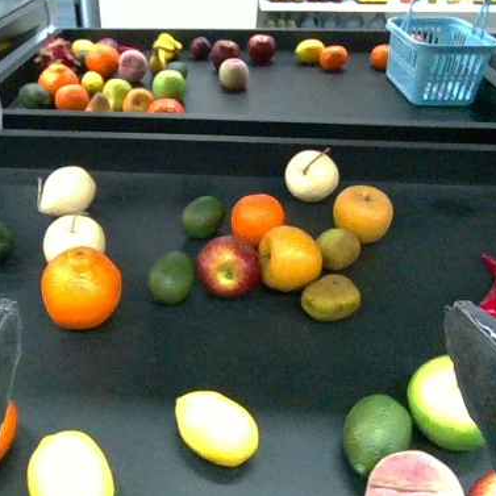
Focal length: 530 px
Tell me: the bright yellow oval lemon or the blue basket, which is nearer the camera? The bright yellow oval lemon
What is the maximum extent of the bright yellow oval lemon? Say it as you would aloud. Nine centimetres
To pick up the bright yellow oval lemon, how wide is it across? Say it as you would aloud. Six centimetres
